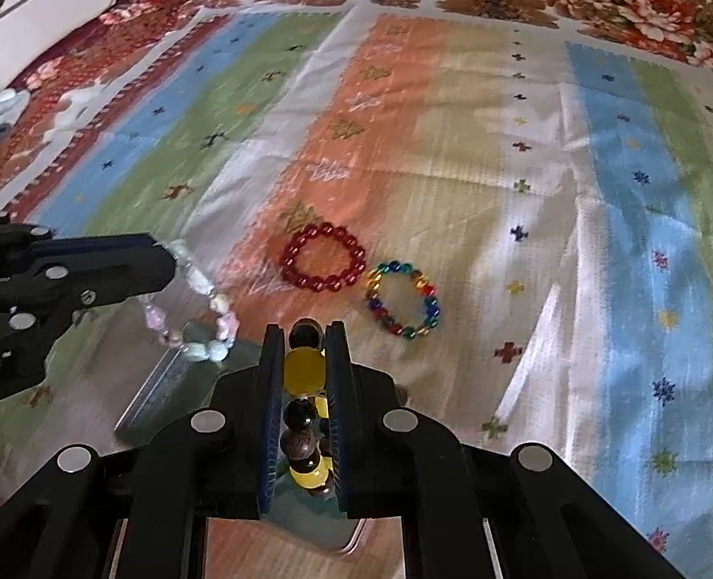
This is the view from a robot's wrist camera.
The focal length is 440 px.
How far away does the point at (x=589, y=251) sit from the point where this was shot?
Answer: Approximately 32.6 centimeters.
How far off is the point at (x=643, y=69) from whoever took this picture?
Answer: Approximately 51.0 centimeters.
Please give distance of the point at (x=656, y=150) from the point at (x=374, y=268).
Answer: Approximately 36.8 centimeters.
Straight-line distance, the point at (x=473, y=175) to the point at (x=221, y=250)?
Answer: Approximately 23.9 centimeters.
